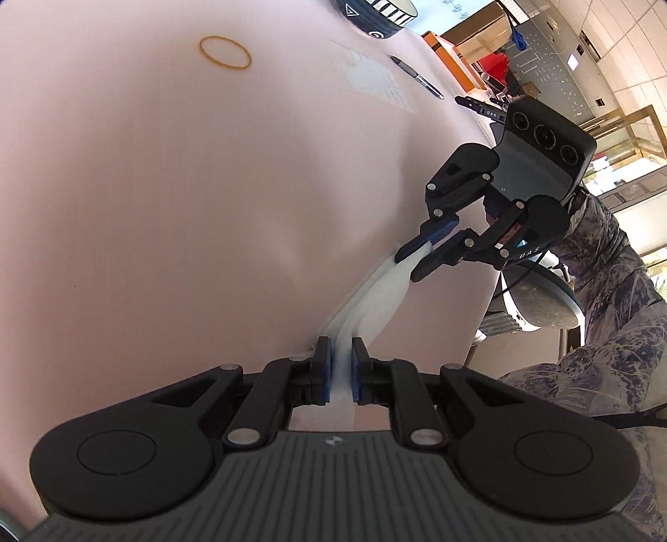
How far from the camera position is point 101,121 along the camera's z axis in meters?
0.117

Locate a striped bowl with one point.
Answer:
(375, 16)

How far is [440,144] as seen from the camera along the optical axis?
0.390m

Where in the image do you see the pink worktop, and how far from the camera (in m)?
[175,200], 0.138 m

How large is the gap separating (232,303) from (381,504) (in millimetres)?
120

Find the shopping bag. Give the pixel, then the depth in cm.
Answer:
[377, 298], 20.0 cm

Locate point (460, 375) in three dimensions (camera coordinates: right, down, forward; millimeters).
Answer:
(39, 32, 88)

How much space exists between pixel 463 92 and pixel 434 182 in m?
0.626

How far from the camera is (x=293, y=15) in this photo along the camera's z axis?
27.0cm

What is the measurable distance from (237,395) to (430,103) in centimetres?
50.3

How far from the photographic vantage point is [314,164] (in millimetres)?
211

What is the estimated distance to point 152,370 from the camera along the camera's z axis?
110mm

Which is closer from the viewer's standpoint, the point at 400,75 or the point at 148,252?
the point at 148,252

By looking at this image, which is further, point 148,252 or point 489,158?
point 489,158

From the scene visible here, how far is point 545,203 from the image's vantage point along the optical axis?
21.6 centimetres

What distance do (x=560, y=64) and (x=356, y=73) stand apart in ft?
20.918

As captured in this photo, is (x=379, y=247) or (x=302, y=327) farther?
(x=379, y=247)

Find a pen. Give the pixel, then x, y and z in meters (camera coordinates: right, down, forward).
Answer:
(417, 77), at (0.137, -0.322, 0.432)

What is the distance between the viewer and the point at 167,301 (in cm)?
12.3

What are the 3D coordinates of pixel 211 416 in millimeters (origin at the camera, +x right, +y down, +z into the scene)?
(-31, 36, 68)

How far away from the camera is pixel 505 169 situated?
239 mm
